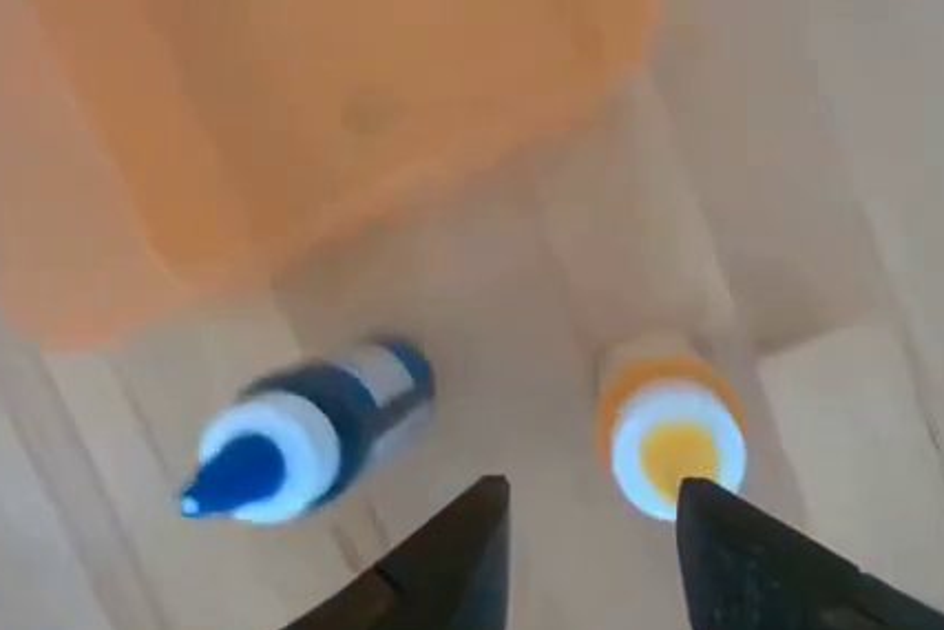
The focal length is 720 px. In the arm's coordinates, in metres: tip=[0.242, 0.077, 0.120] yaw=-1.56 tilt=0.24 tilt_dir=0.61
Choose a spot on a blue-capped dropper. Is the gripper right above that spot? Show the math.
Blue-capped dropper: pixel (297, 438)
Where the gripper would land: (613, 444)
Error right in the image: about -0.067 m
Error up in the image: about 0.000 m
Image right, in the arm's axes = (cos(yaw), sin(yaw)) = (cos(-1.56), sin(-1.56)) = (0.011, -1.000)
Image up, in the arm's axes = (-sin(yaw), cos(yaw)) = (1.000, 0.011)
Move = error right * image right + error up * image up = -0.067 * (0.011, -1.000) + 0.000 * (1.000, 0.011) = (-0.001, 0.067) m
Goal = tip + move = (0.242, 0.077) + (-0.001, 0.067) = (0.241, 0.144) m
Distance to move = sqrt((-0.001)^2 + 0.067^2) = 0.067 m
Lined up (within 0.02 m)? 0.067 >= 0.02, so no
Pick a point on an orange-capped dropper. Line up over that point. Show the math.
Orange-capped dropper: pixel (668, 423)
Where the gripper would land: (613, 444)
Error right in the image: about 0.011 m
Error up in the image: about 0.005 m
Image right, in the arm's axes = (cos(yaw), sin(yaw)) = (cos(-1.56), sin(-1.56)) = (0.011, -1.000)
Image up, in the arm's axes = (-sin(yaw), cos(yaw)) = (1.000, 0.011)
Move = error right * image right + error up * image up = 0.011 * (0.011, -1.000) + 0.005 * (1.000, 0.011) = (0.005, -0.011) m
Goal = tip + move = (0.242, 0.077) + (0.005, -0.011) = (0.247, 0.066) m
Distance to move = sqrt(0.005^2 + (-0.011)^2) = 0.012 m
Lined up before the move (within 0.02 m)? 0.012 < 0.02, so yes
